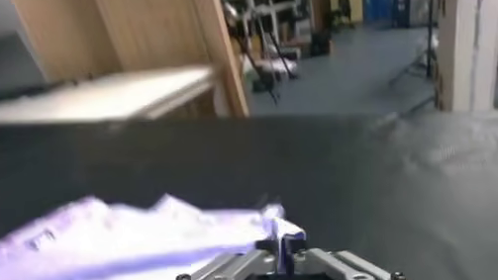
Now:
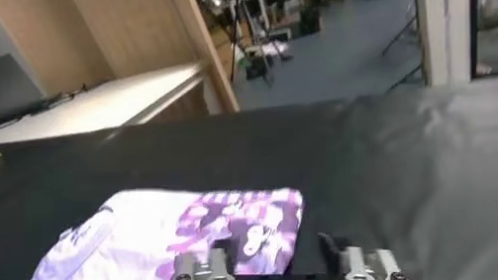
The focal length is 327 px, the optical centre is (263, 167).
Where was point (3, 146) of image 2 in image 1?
out of view
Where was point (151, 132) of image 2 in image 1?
[159, 128]
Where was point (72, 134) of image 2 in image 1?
[71, 120]
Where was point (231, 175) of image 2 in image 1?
[254, 184]
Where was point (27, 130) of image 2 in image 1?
[23, 111]
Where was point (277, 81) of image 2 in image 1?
[284, 98]
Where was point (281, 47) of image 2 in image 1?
[290, 65]
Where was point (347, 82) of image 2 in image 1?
[353, 106]
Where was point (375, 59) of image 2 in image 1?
[383, 88]
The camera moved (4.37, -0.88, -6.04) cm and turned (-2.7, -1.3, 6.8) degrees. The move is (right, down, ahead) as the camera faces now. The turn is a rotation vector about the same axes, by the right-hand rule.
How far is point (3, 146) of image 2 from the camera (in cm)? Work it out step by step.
In image 1: out of view, so can't triangulate
Estimated depth ≈ 106.4 cm
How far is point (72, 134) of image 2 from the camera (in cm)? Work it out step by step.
In image 1: (71, 120)
Lens distortion: small
Corrected for the turn = (71, 120) rotated by (2.7, 1.3, -6.8) degrees = (75, 127)
Shift in y = 127 - 134 = -7 px, too small to triangulate
Estimated depth ≈ 91.7 cm
